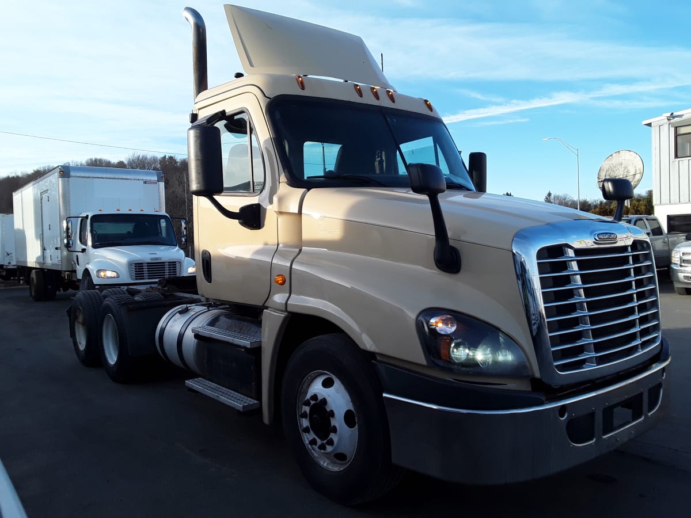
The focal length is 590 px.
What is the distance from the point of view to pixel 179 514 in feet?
11.8

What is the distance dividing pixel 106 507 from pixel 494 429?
8.23 ft

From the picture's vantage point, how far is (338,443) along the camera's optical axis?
11.6 feet

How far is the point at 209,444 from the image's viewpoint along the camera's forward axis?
4.80 metres

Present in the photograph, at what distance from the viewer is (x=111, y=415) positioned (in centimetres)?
560

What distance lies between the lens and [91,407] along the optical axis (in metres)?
5.89

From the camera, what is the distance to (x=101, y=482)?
161 inches

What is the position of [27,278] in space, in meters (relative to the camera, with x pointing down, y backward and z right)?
(0.65, -19.94, -10.75)

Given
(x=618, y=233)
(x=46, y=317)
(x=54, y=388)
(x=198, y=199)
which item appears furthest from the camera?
(x=46, y=317)

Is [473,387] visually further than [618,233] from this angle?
No

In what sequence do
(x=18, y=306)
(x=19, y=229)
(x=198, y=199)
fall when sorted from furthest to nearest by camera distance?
1. (x=19, y=229)
2. (x=18, y=306)
3. (x=198, y=199)

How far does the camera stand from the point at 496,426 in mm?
2834

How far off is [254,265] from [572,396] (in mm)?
2361

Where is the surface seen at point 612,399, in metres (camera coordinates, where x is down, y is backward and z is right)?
(0.76, -3.18, 1.44)

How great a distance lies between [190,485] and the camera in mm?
4004

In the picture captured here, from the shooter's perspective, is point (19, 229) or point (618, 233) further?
point (19, 229)

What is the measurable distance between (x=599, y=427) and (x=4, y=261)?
25118 mm

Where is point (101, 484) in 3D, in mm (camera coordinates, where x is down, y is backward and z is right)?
(1555, -4062, -1682)

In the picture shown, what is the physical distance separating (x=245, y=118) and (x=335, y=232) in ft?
4.48

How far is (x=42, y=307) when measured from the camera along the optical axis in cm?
1548

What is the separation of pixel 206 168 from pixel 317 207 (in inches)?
32.3

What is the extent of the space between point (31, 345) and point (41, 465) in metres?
5.75

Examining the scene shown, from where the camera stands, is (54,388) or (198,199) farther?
(54,388)
